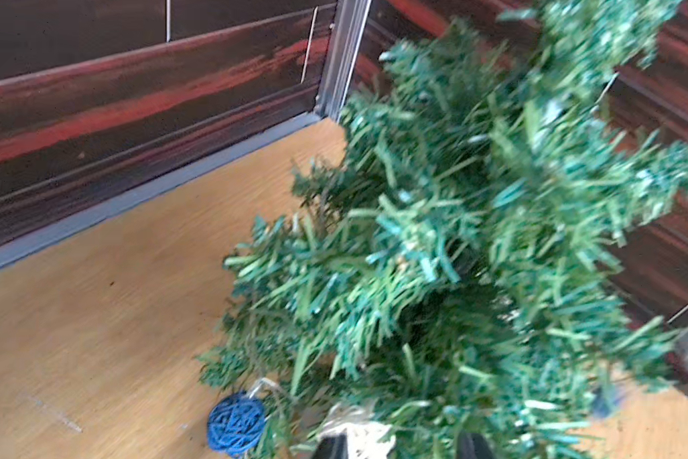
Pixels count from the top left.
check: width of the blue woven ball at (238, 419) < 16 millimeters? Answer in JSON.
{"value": false}
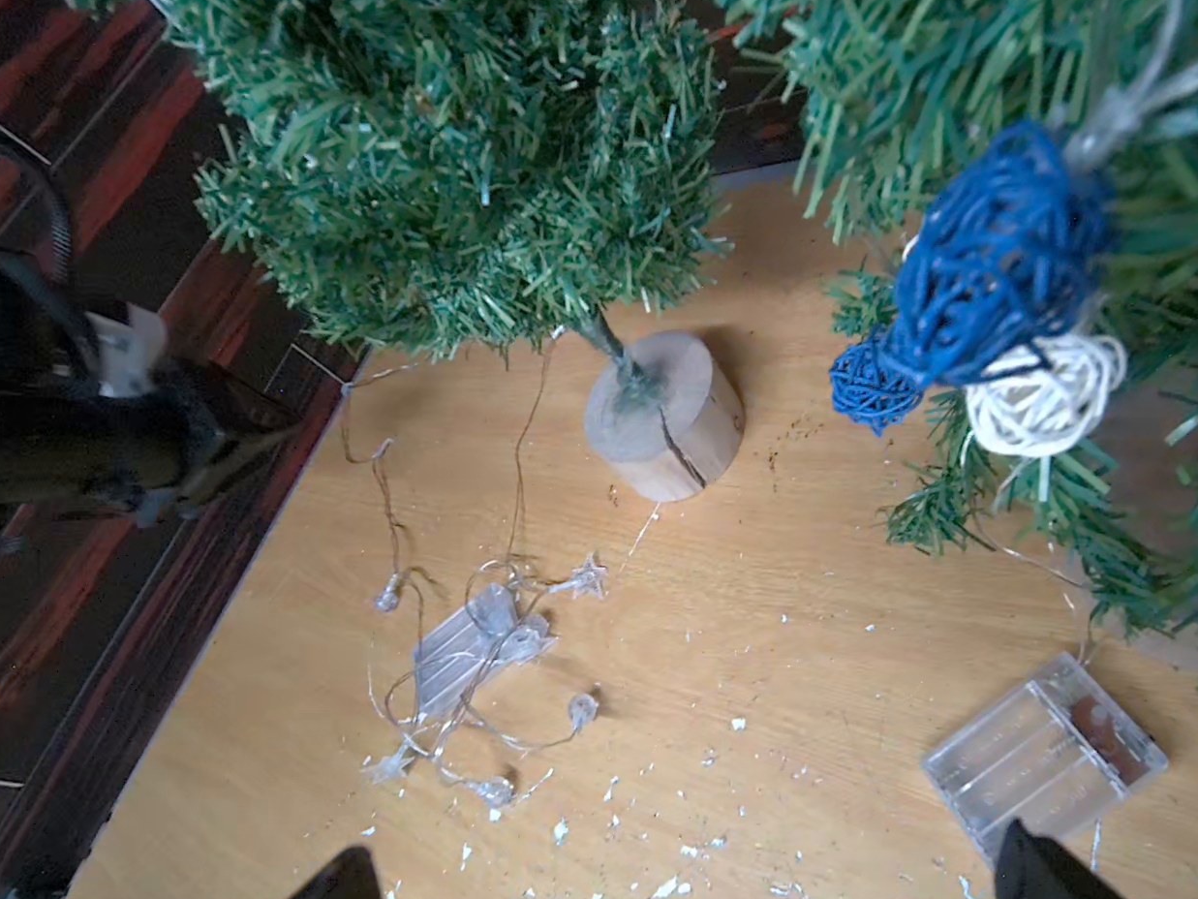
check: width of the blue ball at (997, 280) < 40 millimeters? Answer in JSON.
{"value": true}
